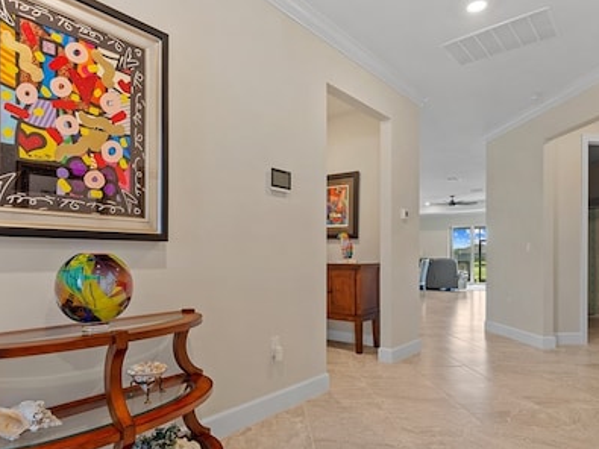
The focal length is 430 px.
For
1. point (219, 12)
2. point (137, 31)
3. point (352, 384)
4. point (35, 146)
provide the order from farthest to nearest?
point (352, 384) > point (219, 12) > point (137, 31) > point (35, 146)

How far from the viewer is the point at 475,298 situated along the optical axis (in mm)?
9613

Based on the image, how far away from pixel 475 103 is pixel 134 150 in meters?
3.67

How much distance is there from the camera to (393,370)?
11.3 ft

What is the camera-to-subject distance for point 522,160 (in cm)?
476

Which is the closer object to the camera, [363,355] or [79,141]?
[79,141]

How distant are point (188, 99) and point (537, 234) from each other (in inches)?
154

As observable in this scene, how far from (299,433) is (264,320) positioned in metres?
0.64

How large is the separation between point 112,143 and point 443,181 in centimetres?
814

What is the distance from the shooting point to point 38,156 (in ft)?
5.14

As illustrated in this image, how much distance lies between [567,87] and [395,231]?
6.75 feet

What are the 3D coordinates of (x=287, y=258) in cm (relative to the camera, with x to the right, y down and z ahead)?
(-7, 22, 267)

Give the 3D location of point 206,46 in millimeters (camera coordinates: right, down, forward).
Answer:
(-468, -900, 2251)

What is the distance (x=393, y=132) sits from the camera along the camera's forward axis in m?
3.87

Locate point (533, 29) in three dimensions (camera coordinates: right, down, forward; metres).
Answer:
(1.61, -1.33, 2.97)

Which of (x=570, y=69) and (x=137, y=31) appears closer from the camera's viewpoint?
(x=137, y=31)

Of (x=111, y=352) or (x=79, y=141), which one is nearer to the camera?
(x=111, y=352)

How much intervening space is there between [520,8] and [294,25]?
1429 mm

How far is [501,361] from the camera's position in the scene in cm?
373

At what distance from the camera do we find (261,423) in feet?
7.72

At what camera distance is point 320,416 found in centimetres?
247

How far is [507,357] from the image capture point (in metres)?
3.89

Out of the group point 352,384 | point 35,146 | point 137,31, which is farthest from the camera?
point 352,384
